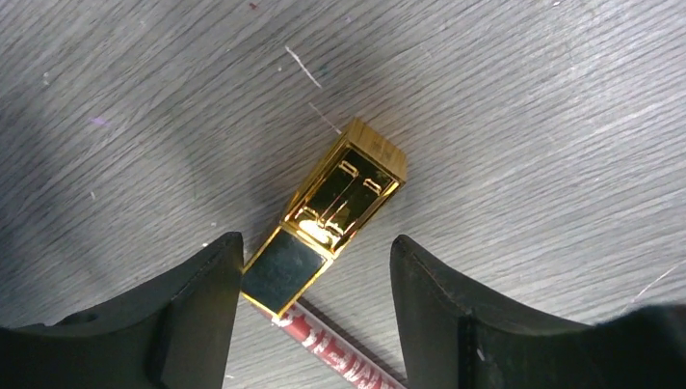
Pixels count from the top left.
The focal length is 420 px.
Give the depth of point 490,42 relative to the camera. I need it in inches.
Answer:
About 4.9 inches from the camera.
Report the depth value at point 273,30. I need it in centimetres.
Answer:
Around 13.1 centimetres.
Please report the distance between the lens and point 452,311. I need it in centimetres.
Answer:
The camera is 8.1 centimetres from point 452,311.
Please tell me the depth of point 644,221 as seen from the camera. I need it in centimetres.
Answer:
Somewhere near 14.4 centimetres.
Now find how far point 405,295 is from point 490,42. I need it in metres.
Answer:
roughly 0.079 metres
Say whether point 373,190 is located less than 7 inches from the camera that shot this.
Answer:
Yes
